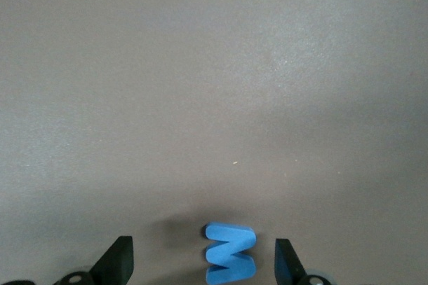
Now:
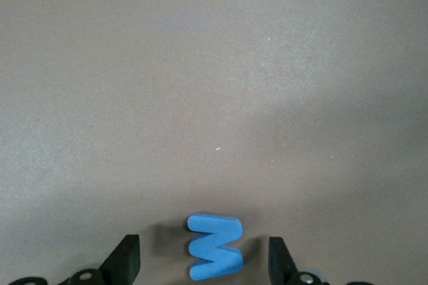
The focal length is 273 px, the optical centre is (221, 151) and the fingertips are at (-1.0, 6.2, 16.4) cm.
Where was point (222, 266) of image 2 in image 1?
[237, 272]
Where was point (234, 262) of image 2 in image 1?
[248, 268]
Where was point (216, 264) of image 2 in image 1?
[231, 270]
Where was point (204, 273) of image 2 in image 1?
[219, 278]
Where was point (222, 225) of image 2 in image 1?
[237, 234]
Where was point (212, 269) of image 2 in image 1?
[227, 275]
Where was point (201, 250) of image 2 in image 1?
[218, 257]
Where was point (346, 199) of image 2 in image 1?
[349, 200]
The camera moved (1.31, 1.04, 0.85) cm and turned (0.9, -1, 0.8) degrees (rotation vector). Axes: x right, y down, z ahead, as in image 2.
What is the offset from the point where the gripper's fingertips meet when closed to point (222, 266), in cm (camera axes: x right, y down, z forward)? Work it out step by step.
Match in image 1: (237, 272)
Lens distortion: small
Corrected for the turn = (237, 272) rotated by (-0.9, 1, -0.8) degrees = (244, 277)
Parallax in x = 244 − 222 = 22 px
Pixels from centre = 244 − 221 = 23 px
Depth = (focal length × move right − pixels from centre × move ahead) ÷ parallax = (273 × 1.31 − 23 × 0.85) ÷ 22 = (357.63 − 19.55) ÷ 22 = 338.08 ÷ 22 = 15.4 cm
Right of the camera = (x − centre x) × depth ÷ focal length = (222 − 221) × 15.4 ÷ 273 = 0.1 cm
Down from the camera = (y − centre y) × depth ÷ focal length = (266 − 151) × 15.4 ÷ 273 = 6.5 cm
Offset = (right, down, depth) − fingertips = (0.1, 6.5, 15.4) − (-1.0, 6.2, 16.4) = (1.1, 0.3, -1.0) cm
Between the fingers? yes
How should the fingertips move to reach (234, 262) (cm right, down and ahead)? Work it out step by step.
Match in image 1: (248, 268)
Lens distortion: small
Corrected for the turn = (248, 268) rotated by (-0.9, 1, -0.8) degrees = (255, 273)
Parallax in x = 255 − 234 = 21 px
Pixels from centre = 255 − 221 = 34 px
Depth = (focal length × move right − pixels from centre × move ahead) ÷ parallax = (273 × 1.31 − 34 × 0.85) ÷ 21 = (357.63 − 28.9) ÷ 21 = 328.73 ÷ 21 = 15.7 cm
Right of the camera = (x − centre x) × depth ÷ focal length = (234 − 221) × 15.7 ÷ 273 = 0.7 cm
Down from the camera = (y − centre y) × depth ÷ focal length = (262 − 151) × 15.7 ÷ 273 = 6.4 cm
Offset = (right, down, depth) − fingertips = (0.7, 6.4, 15.7) − (-1.0, 6.2, 16.4) = (1.7, 0.2, -0.7) cm
Between the fingers? yes
